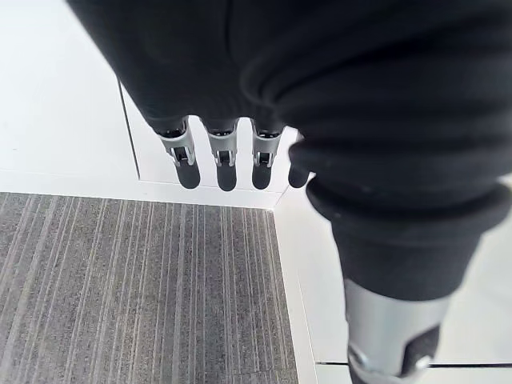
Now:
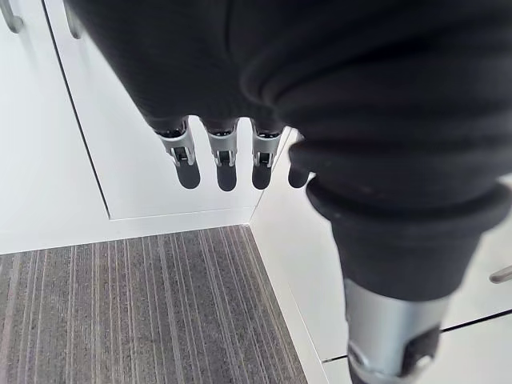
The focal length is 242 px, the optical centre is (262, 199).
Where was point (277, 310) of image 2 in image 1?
[282, 301]
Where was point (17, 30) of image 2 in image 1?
out of view
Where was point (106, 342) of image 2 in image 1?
[117, 293]
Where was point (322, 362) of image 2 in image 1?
[316, 363]
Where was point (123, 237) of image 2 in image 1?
[150, 199]
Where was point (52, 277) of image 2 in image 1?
[81, 223]
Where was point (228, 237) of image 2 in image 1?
[249, 219]
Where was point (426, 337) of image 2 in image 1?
on the gripper
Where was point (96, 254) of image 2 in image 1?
[123, 210]
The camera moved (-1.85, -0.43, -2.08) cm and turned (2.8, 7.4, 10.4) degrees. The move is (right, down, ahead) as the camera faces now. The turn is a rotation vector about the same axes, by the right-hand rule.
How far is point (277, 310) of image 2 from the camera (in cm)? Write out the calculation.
Match in image 1: (282, 301)
Lens distortion: small
Without the rotation = (282, 301) rotated by (-2.8, -7.4, -10.4) degrees = (270, 312)
Shift in x = 270 - 277 = -7 px, too small to triangulate
Estimated depth ≈ 66.1 cm
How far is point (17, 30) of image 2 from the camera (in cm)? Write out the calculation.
Match in image 1: out of view, so can't triangulate
Estimated depth ≈ 34.5 cm
